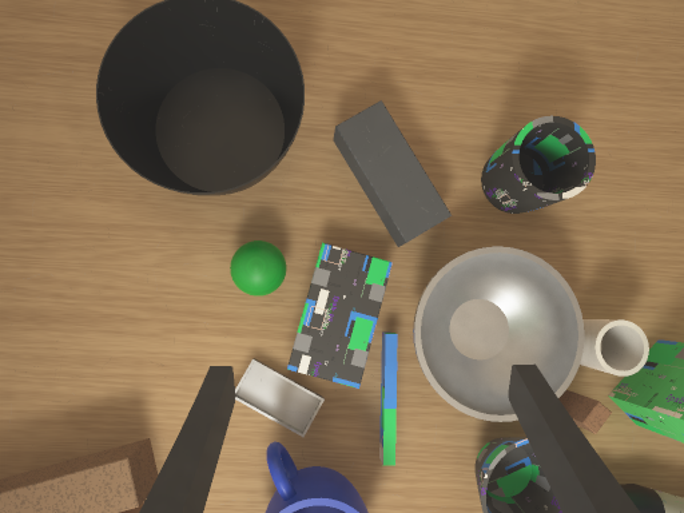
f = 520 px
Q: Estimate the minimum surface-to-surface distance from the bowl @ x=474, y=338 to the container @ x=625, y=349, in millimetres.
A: 5
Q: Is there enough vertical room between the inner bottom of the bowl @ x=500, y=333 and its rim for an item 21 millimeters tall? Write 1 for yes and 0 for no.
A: 1
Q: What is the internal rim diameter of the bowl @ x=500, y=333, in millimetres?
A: 118
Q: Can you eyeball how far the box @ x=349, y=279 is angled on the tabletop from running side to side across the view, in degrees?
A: 75
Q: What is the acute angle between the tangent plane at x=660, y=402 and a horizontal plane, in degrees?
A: 90
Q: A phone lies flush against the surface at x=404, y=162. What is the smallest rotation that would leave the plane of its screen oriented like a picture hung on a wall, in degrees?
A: 90
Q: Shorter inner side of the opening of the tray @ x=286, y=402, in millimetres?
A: 29
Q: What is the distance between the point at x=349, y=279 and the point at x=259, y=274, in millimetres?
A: 69
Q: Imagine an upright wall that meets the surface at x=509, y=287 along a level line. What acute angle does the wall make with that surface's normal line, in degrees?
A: 40
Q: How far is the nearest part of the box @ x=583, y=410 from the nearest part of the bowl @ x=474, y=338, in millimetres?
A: 17
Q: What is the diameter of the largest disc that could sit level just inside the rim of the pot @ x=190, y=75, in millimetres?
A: 136
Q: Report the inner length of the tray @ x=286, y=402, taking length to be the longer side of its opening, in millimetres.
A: 61
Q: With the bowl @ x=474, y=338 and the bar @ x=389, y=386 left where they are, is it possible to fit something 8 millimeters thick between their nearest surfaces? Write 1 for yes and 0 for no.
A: 1
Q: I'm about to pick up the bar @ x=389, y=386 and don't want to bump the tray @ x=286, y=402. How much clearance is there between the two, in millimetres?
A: 46
